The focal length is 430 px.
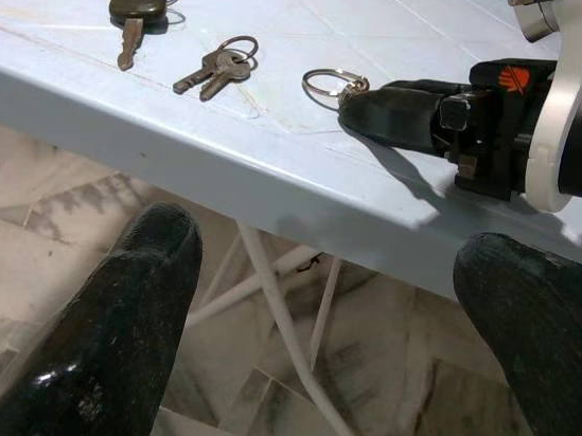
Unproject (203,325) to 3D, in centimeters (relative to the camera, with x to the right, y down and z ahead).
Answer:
(-18.3, 22.4, 89.7)

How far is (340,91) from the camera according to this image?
0.27 metres

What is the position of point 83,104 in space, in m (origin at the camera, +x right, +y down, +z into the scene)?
(-0.103, -0.057, 0.216)

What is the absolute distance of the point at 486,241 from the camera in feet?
0.31

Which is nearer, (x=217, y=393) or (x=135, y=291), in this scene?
(x=135, y=291)

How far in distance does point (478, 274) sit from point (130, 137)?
0.605ft

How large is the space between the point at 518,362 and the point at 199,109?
19.4 cm

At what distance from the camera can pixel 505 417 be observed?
88.7cm

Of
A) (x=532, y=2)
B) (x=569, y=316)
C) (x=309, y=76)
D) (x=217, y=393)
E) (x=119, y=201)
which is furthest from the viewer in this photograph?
(x=119, y=201)

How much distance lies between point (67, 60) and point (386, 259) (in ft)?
0.66

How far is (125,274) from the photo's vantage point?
0.227ft

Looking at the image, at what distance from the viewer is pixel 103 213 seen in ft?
3.31

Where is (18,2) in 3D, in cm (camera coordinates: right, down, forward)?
(-16.2, -12.8, 25.8)

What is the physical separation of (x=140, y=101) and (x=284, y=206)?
91mm

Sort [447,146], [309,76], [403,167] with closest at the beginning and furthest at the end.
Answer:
1. [447,146]
2. [403,167]
3. [309,76]

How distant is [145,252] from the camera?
77 millimetres

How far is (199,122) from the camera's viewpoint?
22.0cm

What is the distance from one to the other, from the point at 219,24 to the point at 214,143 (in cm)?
12.5

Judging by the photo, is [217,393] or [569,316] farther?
[217,393]

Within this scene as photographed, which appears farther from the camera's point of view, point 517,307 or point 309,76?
point 309,76

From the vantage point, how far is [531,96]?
0.545 ft

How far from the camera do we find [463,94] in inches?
6.97
